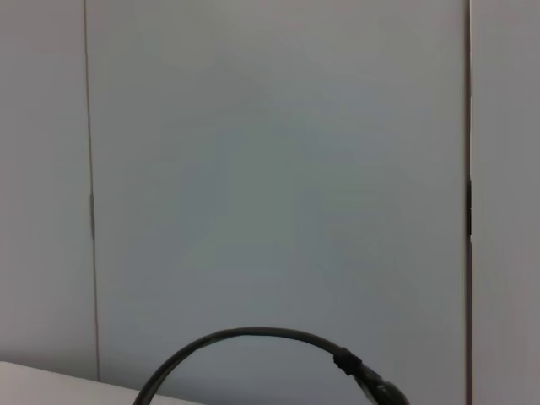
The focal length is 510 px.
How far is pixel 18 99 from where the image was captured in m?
0.587

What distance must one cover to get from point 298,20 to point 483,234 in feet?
0.752

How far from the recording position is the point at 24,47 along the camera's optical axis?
0.577 metres

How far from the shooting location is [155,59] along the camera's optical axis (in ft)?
1.658

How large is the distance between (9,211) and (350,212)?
1.369 ft

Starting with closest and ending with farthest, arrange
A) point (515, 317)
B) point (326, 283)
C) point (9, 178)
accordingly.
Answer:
point (515, 317)
point (326, 283)
point (9, 178)

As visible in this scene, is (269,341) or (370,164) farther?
(269,341)

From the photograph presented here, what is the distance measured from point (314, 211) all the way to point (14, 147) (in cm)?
37.6

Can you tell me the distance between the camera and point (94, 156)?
55.1cm

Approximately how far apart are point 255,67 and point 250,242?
0.159m

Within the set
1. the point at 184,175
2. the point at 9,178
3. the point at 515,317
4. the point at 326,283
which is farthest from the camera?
the point at 9,178

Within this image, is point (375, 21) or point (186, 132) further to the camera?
point (186, 132)

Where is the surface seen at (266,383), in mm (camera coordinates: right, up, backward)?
(-9, -167, -477)

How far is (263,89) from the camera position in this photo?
1.491 feet

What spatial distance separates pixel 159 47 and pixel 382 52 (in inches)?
8.78

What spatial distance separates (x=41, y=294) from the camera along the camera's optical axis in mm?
597

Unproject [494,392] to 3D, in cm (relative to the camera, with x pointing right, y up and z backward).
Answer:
(16.3, -14.1, -38.4)

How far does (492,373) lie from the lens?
0.384 m

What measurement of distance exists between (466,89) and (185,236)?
0.945ft

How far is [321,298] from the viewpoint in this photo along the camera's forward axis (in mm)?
444

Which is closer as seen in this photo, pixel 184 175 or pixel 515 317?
pixel 515 317

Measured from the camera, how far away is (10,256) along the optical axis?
24.11 inches

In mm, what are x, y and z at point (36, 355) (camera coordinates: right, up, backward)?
(-282, -179, -608)
